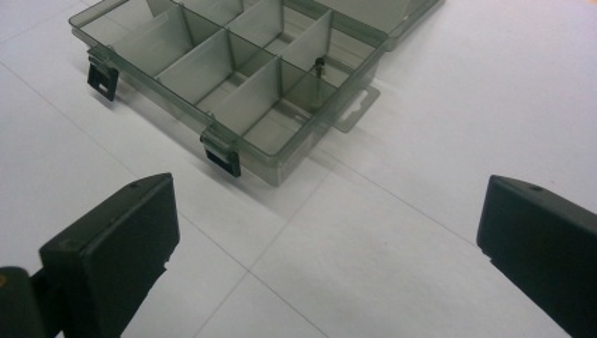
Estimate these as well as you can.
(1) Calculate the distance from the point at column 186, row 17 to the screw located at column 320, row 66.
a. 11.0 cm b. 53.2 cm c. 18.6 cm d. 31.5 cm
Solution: a
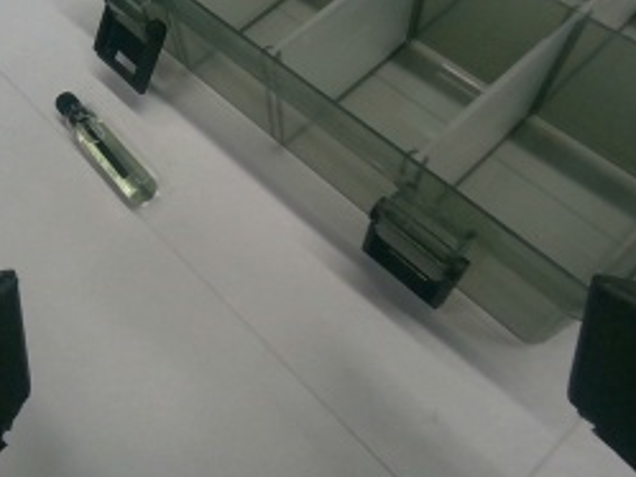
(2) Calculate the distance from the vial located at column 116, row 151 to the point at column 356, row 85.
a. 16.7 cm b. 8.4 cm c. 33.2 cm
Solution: b
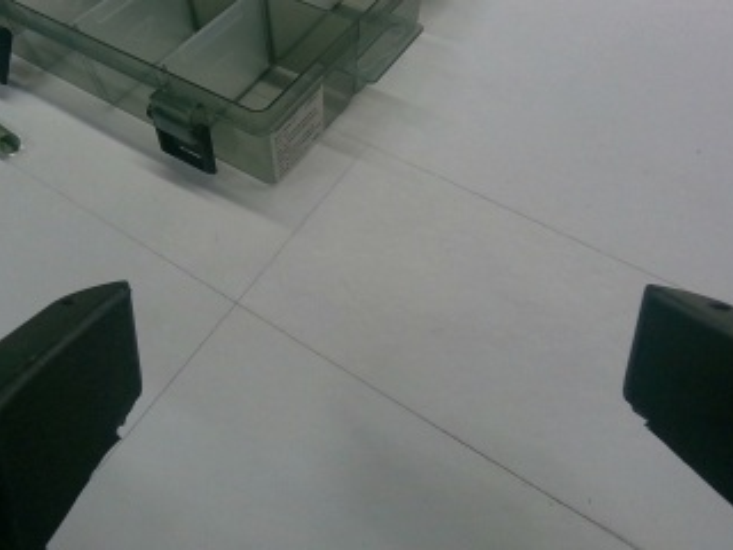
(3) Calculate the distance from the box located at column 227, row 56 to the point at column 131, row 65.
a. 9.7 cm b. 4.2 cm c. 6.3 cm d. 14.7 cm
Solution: b
